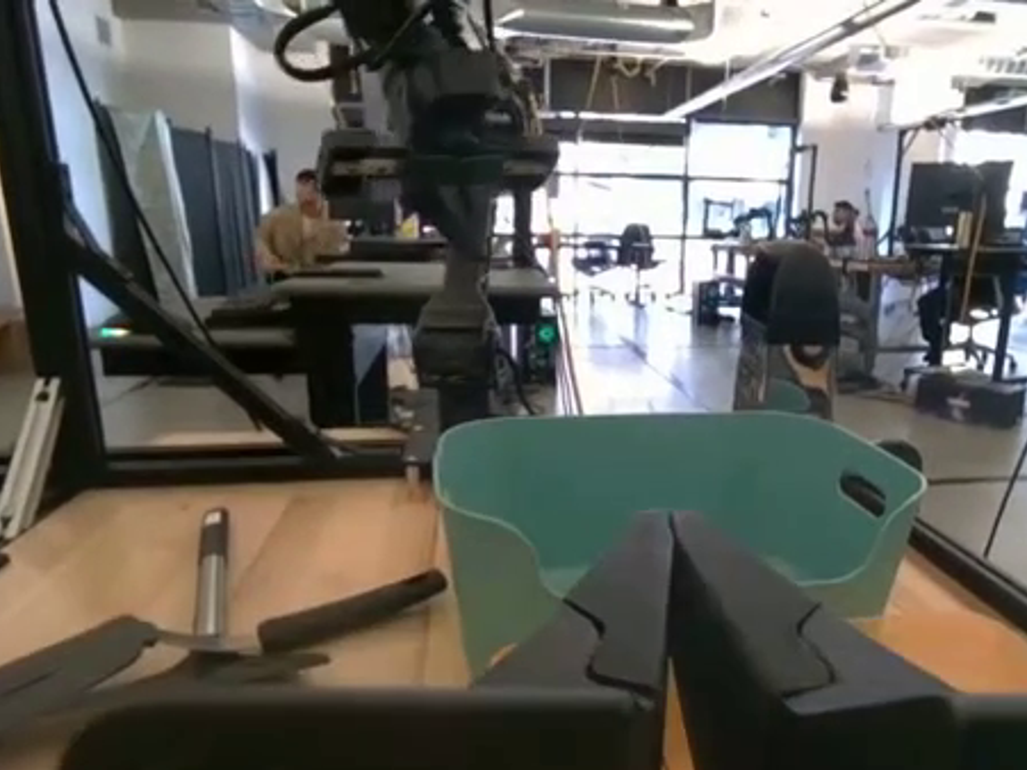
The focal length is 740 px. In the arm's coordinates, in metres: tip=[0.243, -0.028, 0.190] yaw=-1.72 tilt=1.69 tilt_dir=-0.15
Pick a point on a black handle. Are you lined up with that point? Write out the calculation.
Black handle: pixel (297, 629)
Spot straight below the gripper: below the picture
Error right in the picture ≈ -0.192 m
Error up in the picture ≈ 0.303 m
Picture right, in the arm's axes = (cos(yaw), sin(yaw)) = (cos(-1.72), sin(-1.72)) = (-0.149, -0.989)
Picture up, in the arm's axes = (-sin(yaw), cos(yaw)) = (0.989, -0.149)
Move = error right * picture right + error up * picture up = -0.192 * (-0.149, -0.989) + 0.303 * (0.989, -0.149) = (0.328, 0.145) m
New position = tip + move = (0.243, -0.028) + (0.328, 0.145) = (0.571, 0.117) m
Length of the move = sqrt(0.328^2 + 0.145^2) = 0.359 m
Lined up (within 0.02 m)? 0.359 >= 0.02, so no
